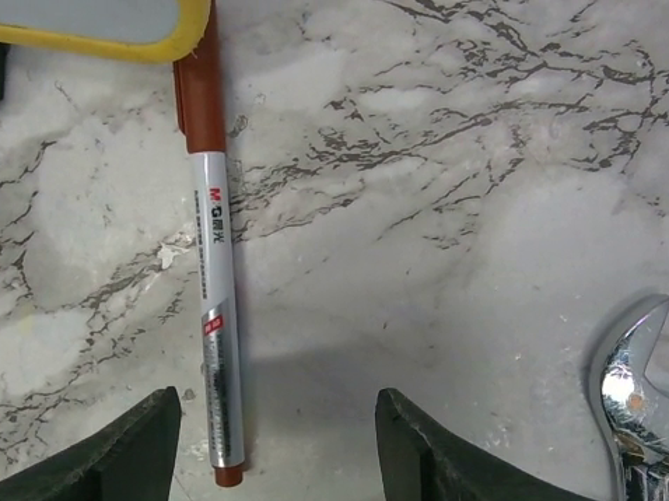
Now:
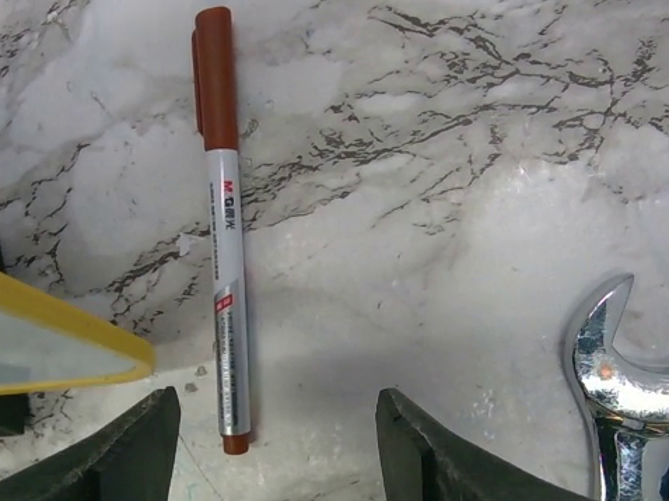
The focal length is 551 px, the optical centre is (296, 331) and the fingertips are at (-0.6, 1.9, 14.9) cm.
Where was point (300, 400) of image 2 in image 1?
[299, 427]
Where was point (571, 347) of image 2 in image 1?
[598, 374]
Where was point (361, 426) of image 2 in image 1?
[365, 453]
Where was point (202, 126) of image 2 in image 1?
[183, 123]
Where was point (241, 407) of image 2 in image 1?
[234, 436]
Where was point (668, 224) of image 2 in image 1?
out of view
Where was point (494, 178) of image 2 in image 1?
[516, 186]
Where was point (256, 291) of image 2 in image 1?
[249, 309]
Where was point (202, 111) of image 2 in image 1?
[183, 105]
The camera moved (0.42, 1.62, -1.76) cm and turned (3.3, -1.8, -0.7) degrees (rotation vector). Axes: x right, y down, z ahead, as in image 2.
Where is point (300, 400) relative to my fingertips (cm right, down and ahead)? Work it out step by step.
In image 1: (299, 427)
Lens distortion: small
Without the rotation = (299, 427) rotated by (-3.3, 1.8, 0.7) degrees = (315, 460)
Shift in y = 460 - 400 = 60 px
Pixels from centre = 460 - 331 = 129 px
Depth = (focal length × move down - pixels from centre × move ahead) / shift = (551 × 1.62 - 129 × (-1.76)) / 60 = (892.62 - (-227.04)) / 60 = 1119.66 / 60 = 18.7 cm
Right of the camera = (x - centre x) × depth / focal length = (300 - 296) × 18.7 / 551 = 0.1 cm
Down from the camera = (y - centre y) × depth / focal length = (400 - 331) × 18.7 / 551 = 2.3 cm
From the fingertips = (right, down, depth) - fingertips = (0.1, 2.3, 18.7) - (-0.6, 1.9, 14.9) = (0.7, 0.4, 3.8) cm
Between the fingers? no
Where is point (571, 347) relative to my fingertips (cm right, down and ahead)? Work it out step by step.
In image 1: (598, 374)
Lens distortion: small
Without the rotation = (598, 374) rotated by (-3.3, 1.8, 0.7) degrees = (622, 411)
Shift in y = 411 - 347 = 64 px
Pixels from centre = 411 - 331 = 80 px
Depth = (focal length × move down - pixels from centre × move ahead) / shift = (551 × 1.62 - 80 × (-1.76)) / 64 = (892.62 - (-140.8)) / 64 = 1033.42 / 64 = 16.1 cm
Right of the camera = (x - centre x) × depth / focal length = (571 - 296) × 16.1 / 551 = 8.0 cm
Down from the camera = (y - centre y) × depth / focal length = (347 - 331) × 16.1 / 551 = 0.5 cm
From the fingertips = (right, down, depth) - fingertips = (8.0, 0.5, 16.1) - (-0.6, 1.9, 14.9) = (8.6, -1.4, 1.2) cm
Between the fingers? no
